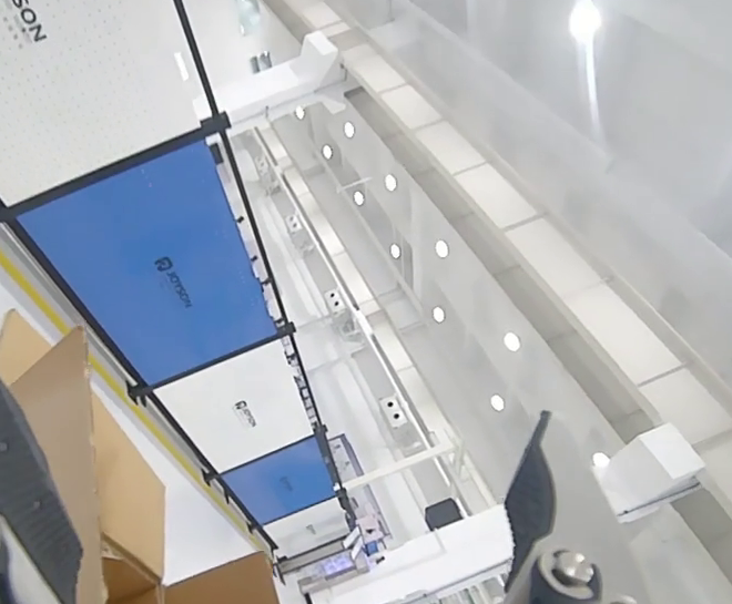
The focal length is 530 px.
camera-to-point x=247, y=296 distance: 3.16 m
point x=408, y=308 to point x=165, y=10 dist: 9.43 m
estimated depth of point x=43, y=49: 1.94 m
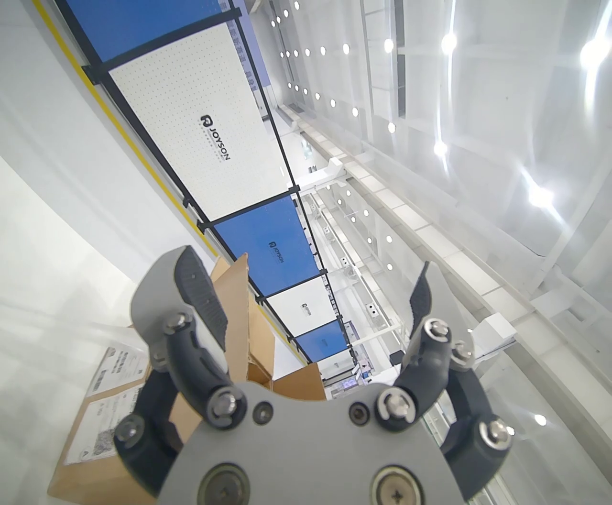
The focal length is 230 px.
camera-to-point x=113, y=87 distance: 1.59 m
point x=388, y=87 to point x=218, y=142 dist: 9.52 m
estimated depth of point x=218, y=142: 2.06 m
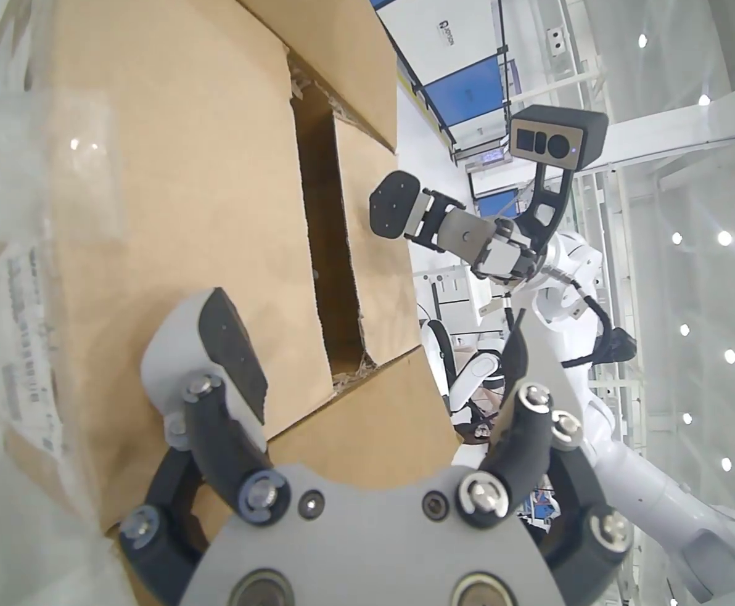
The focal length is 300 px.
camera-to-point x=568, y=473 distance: 0.07 m
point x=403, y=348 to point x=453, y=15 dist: 3.57 m
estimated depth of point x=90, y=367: 0.09 m
